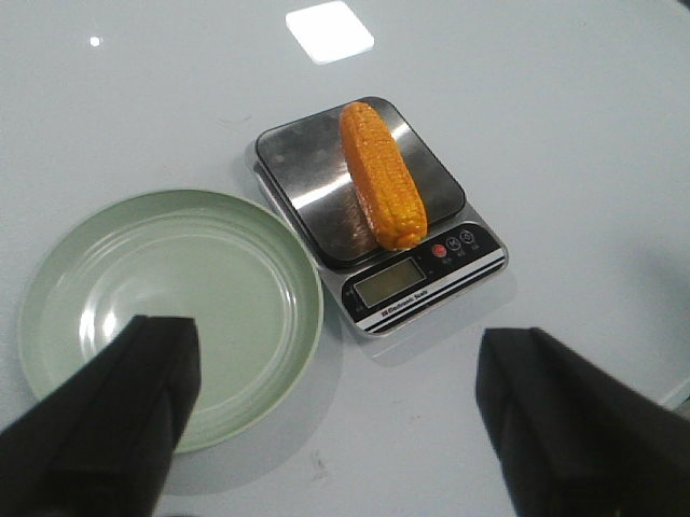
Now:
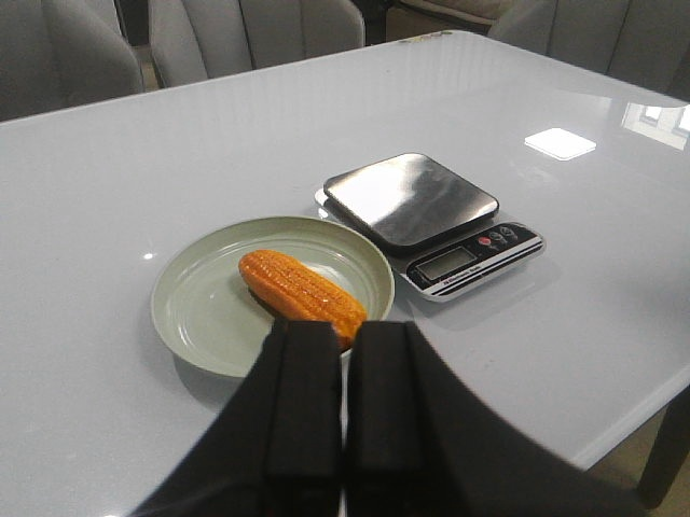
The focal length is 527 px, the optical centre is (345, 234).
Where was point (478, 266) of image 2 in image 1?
[425, 290]
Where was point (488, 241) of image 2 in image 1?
[444, 252]
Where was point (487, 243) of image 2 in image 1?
[442, 255]
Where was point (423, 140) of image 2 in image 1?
[393, 57]
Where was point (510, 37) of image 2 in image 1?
out of view
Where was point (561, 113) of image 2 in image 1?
[565, 30]
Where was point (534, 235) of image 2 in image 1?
[497, 246]
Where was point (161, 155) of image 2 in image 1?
[52, 44]
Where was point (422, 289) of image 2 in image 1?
[355, 321]
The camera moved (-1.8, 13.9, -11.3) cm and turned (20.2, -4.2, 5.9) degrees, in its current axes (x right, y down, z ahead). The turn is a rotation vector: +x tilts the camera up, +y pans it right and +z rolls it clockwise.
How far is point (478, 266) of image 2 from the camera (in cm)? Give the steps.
Same point in image 1: (425, 290)
Lens distortion: small
With the camera's turn undone = (425, 290) rotated by (-20.2, 4.2, -5.9) degrees = (493, 484)
Disparity in y = 484 - 266 = 218 px
Pixels from centre = 484 - 234 = 250 px
Depth = (focal length * move down - pixels from centre * move ahead) / disparity = (527 * 13.9 - 250 * (-11.3)) / 218 = (7325.3 - (-2825)) / 218 = 10150.3 / 218 = 46.6 cm
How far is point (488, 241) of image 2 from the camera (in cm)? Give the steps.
Same point in image 1: (444, 252)
Lens distortion: small
With the camera's turn undone = (444, 252) rotated by (-20.2, 4.2, -5.9) degrees = (506, 437)
Disparity in y = 437 - 241 = 196 px
Pixels from centre = 437 - 234 = 203 px
Depth = (focal length * move down - pixels from centre * move ahead) / disparity = (527 * 13.9 - 203 * (-11.3)) / 196 = (7325.3 - (-2293.9)) / 196 = 9619.2 / 196 = 49.1 cm
